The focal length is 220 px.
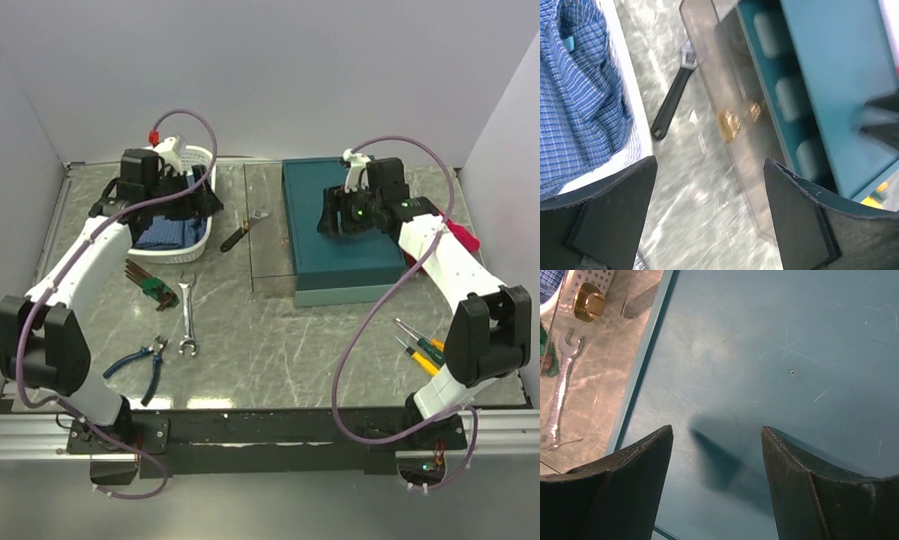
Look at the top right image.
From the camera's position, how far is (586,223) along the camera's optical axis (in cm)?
7.2

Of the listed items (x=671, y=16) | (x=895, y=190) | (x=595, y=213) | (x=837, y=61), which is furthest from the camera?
(x=895, y=190)

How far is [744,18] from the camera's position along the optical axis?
12.83 inches

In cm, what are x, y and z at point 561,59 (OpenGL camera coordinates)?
(-17.0, 8.4, -23.4)

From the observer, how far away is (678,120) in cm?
35.9

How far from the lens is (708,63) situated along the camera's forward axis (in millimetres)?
391

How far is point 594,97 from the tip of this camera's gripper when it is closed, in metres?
0.18

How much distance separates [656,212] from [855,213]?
0.32 metres

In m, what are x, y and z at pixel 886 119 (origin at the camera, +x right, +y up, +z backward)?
(0.270, 0.027, -0.350)

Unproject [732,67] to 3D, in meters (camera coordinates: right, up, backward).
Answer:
(0.025, 0.129, -0.412)

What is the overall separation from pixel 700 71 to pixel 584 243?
1.135 feet

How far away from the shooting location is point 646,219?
0.33 m

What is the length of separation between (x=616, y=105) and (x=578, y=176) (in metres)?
0.10

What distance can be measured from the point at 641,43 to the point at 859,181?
383mm

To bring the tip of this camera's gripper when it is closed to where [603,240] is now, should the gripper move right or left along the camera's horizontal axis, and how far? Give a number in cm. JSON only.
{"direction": "left", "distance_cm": 3.8}

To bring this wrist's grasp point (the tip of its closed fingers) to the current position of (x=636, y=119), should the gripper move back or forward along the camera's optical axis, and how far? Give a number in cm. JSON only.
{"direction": "forward", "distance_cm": 9.9}

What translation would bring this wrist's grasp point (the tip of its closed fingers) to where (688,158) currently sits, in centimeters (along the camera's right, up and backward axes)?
(-4.5, -1.8, -21.2)

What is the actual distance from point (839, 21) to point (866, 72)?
0.292 ft

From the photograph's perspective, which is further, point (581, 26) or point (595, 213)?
point (581, 26)

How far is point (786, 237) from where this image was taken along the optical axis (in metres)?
0.10

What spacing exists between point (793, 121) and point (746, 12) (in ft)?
0.60

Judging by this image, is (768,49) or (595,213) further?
(768,49)

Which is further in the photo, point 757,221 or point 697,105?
point 757,221

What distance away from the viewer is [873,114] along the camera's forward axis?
1.101 feet

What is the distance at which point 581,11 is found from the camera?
248 millimetres

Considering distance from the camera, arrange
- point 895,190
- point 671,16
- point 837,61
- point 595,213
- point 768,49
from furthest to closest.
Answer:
point 895,190 > point 671,16 > point 768,49 > point 837,61 > point 595,213

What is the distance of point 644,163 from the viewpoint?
0.13 m
